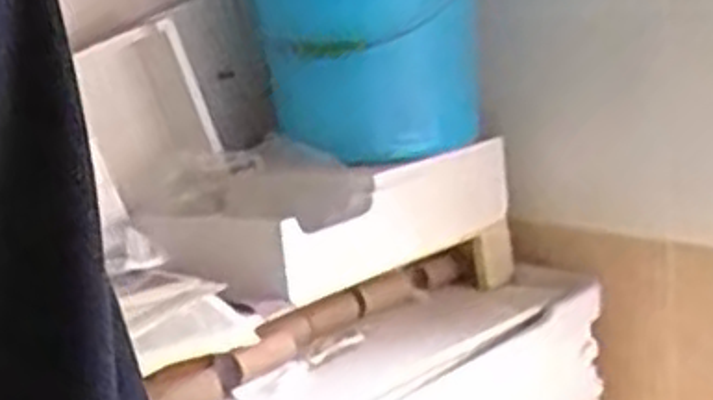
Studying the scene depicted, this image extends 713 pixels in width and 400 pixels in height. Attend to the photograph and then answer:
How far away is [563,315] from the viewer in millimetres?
1461

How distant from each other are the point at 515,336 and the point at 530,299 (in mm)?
53

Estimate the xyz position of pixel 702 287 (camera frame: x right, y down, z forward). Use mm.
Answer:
(456, 115, 1497)

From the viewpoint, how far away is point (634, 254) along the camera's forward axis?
1582 millimetres

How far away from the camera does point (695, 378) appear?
1.52m

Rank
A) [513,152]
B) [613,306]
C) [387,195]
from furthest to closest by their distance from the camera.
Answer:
[513,152], [613,306], [387,195]

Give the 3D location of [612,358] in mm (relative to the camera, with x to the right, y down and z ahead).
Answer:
(367, 227, 1628)

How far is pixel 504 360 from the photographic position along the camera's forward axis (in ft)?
4.79

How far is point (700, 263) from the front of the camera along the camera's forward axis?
150.2 cm

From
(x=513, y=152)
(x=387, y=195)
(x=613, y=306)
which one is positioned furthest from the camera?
(x=513, y=152)

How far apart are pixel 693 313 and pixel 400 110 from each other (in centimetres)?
48.3

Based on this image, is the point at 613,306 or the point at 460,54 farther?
the point at 613,306

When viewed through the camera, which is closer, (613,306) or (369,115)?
(369,115)

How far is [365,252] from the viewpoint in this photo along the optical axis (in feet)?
4.65

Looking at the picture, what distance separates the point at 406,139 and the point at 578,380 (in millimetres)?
412

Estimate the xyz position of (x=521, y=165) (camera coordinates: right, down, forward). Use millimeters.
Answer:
(264, -55, 1801)

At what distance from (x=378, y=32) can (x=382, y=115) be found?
10.9 cm

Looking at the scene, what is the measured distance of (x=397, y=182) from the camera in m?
1.41

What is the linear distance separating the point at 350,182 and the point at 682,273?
0.49 m

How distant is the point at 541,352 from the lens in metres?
1.47

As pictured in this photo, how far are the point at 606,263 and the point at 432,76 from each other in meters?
0.41

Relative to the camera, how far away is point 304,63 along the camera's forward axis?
4.806ft
